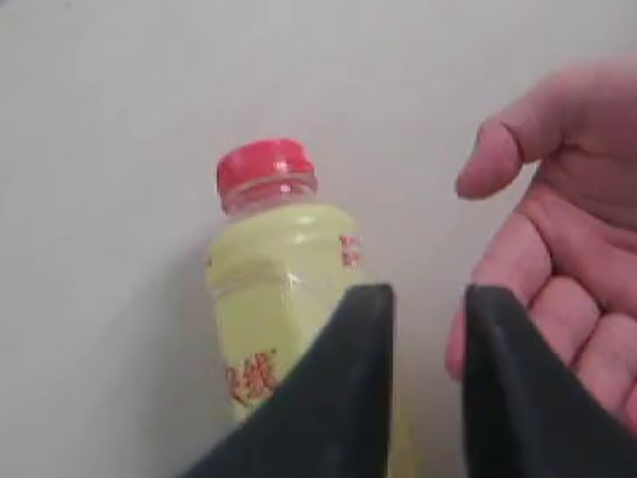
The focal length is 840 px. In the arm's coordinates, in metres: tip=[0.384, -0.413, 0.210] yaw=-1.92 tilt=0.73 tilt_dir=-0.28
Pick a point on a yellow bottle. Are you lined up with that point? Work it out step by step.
Yellow bottle: at (284, 263)
Where the gripper would land if it went straight down: (466, 417)
Offset right in the picture ≈ -0.065 m
Offset up in the picture ≈ 0.051 m
Picture right, in the arm's axes = (cos(yaw), sin(yaw)) = (cos(-1.92), sin(-1.92)) = (-0.342, -0.940)
Picture up, in the arm's axes = (-sin(yaw), cos(yaw)) = (0.940, -0.342)
Move = offset right × picture right + offset up × picture up = -0.065 × (-0.342, -0.940) + 0.051 × (0.940, -0.342) = (0.070, 0.044) m
New position = tip + move = (0.384, -0.413) + (0.070, 0.044) = (0.454, -0.369) m
Distance to move = √(0.070² + 0.044²) = 0.083 m
Lined up (within 0.02 m)? 0.083 ≥ 0.02, so no
